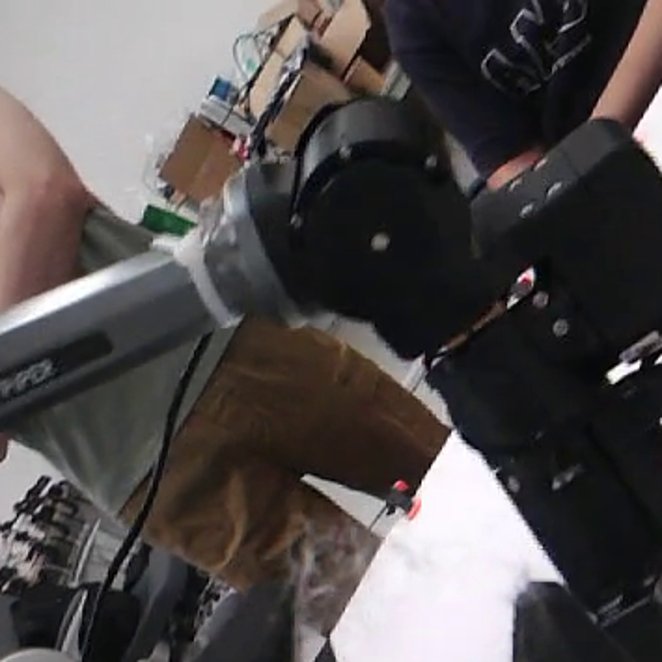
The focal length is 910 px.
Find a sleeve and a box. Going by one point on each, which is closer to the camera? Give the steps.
Sleeve: pixel (472, 110), depth ≈ 104.4 cm
Box: pixel (198, 166), depth ≈ 298.8 cm
Comparison: 104.4 < 298.8
Answer: sleeve
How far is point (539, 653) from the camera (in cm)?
10.9
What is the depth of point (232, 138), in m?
2.958
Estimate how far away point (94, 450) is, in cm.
94.6
